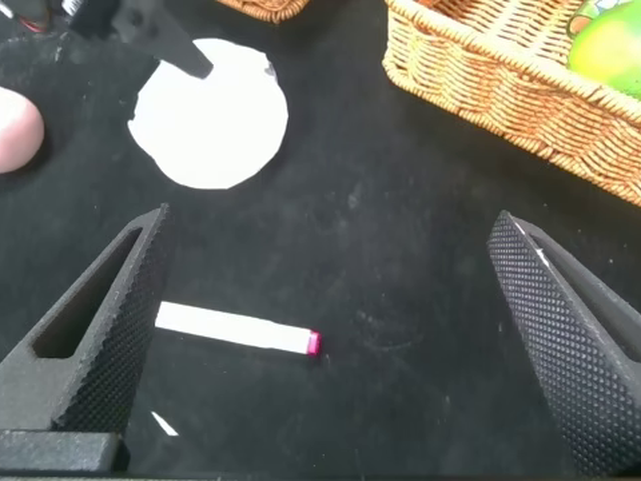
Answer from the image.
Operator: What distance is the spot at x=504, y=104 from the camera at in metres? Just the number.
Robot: 0.257
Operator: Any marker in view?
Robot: Yep.
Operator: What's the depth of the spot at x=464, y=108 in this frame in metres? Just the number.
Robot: 0.282
